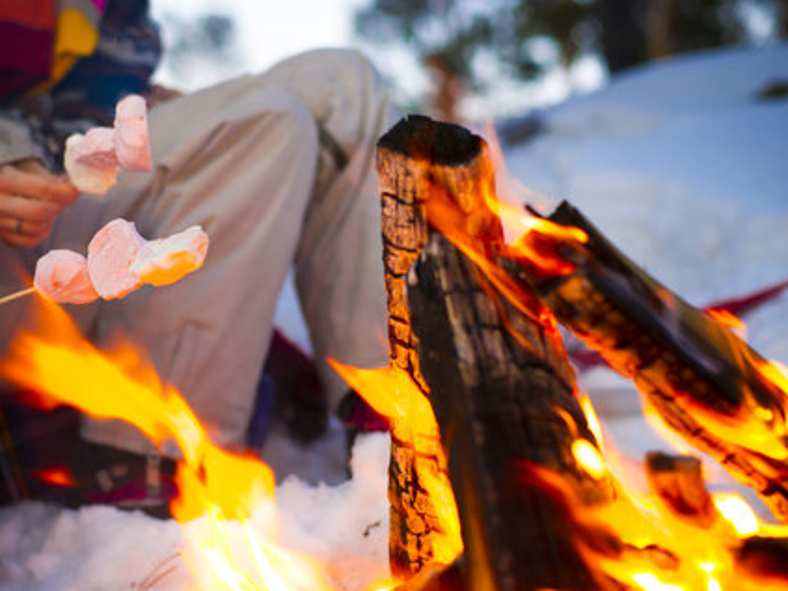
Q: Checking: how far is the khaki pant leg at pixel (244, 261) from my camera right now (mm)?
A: 886 millimetres
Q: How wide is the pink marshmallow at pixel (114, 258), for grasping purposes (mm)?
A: 34 millimetres
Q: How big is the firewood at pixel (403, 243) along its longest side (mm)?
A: 322 millimetres
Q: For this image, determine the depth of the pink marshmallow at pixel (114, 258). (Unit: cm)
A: 60 centimetres
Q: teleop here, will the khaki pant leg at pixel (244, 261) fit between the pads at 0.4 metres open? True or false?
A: true
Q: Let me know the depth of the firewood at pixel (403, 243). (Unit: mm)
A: 585 millimetres
